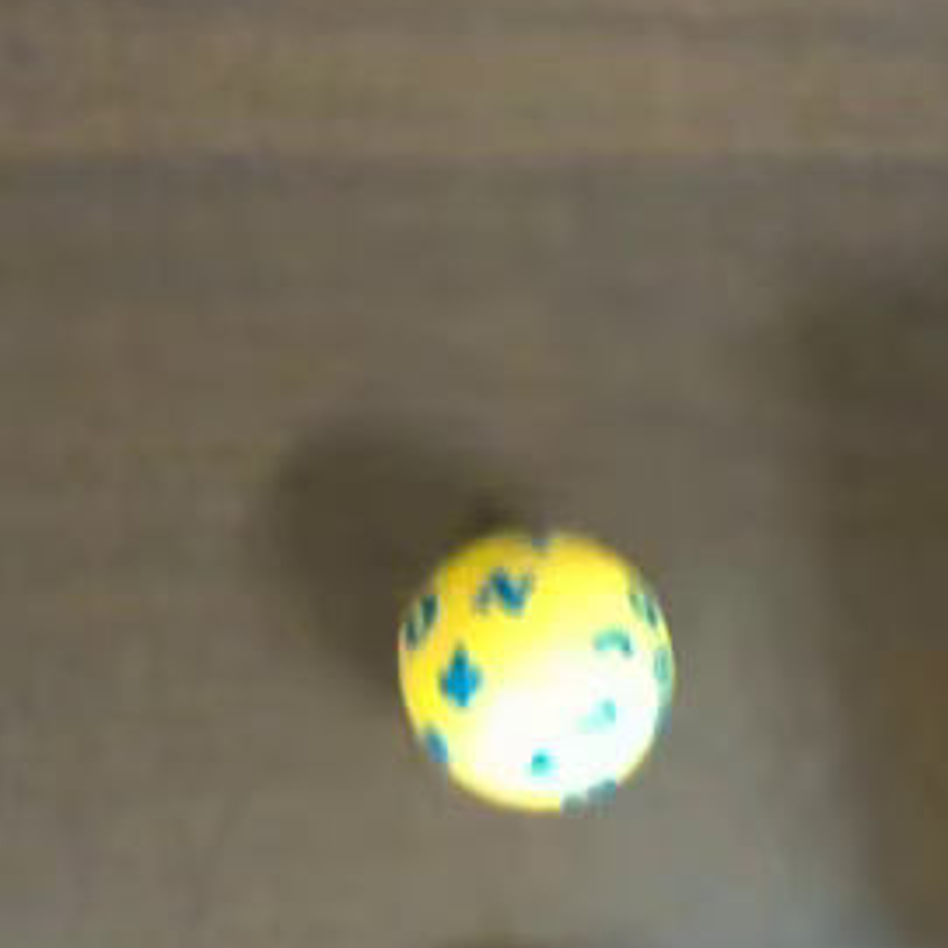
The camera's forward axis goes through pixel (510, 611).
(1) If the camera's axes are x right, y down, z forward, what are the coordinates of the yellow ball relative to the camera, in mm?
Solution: [4, 8, 252]
